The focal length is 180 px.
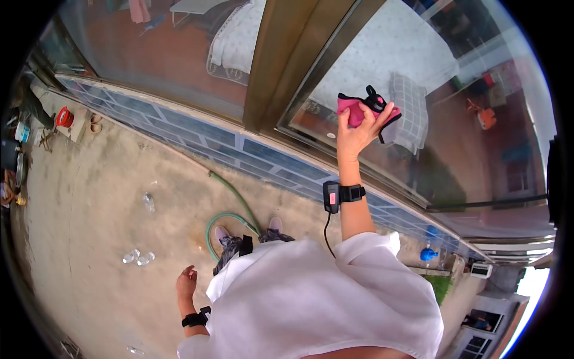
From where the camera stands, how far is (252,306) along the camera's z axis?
8.58 inches

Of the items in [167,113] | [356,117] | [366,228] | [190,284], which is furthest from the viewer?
[167,113]

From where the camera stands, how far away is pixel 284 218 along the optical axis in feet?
4.48

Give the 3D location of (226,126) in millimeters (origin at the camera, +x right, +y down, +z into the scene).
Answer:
(-193, -196, 613)

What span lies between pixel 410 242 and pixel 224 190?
204.2 centimetres

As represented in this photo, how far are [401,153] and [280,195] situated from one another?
1.51 meters

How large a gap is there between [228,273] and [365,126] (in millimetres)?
423

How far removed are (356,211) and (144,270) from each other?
1.54 m

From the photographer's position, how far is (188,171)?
1.24 m

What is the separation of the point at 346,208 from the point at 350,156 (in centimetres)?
11.3

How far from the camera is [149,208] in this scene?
109.3 cm

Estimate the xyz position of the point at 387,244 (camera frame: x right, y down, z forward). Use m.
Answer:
(0.214, 0.127, 0.313)

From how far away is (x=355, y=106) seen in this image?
1.104ft

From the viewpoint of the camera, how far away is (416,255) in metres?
1.70

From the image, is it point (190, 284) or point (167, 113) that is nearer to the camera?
point (190, 284)

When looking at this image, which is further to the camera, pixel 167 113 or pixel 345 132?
pixel 167 113

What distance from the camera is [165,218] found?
1147 mm

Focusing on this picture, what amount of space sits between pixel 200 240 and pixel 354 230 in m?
1.17

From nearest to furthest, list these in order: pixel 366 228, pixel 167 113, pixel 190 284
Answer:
pixel 366 228, pixel 190 284, pixel 167 113

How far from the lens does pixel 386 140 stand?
1.052ft

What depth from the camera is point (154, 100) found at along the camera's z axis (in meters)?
0.53

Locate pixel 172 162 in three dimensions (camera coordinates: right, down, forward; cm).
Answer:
(-82.1, -14.2, 121.3)
